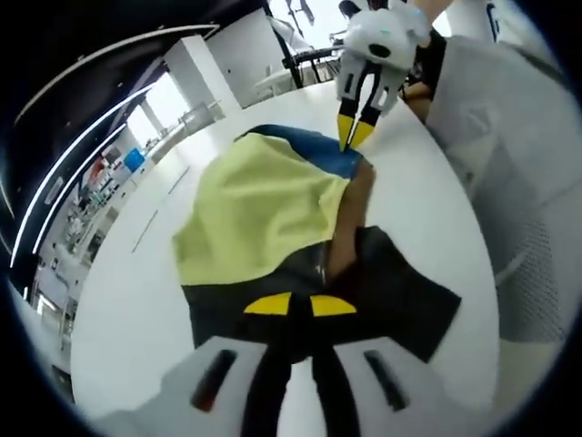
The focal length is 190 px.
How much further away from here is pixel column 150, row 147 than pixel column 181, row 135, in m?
Approximately 1.51 meters.

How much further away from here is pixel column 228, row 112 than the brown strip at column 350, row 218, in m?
Approximately 3.60 meters.

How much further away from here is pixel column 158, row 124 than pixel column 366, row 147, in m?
Approximately 4.17 meters.

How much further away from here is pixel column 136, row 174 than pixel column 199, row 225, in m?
Approximately 1.50 meters.

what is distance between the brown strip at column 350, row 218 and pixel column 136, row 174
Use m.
Approximately 2.56 meters.

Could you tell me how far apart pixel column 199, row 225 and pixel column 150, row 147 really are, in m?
Approximately 5.80 meters.

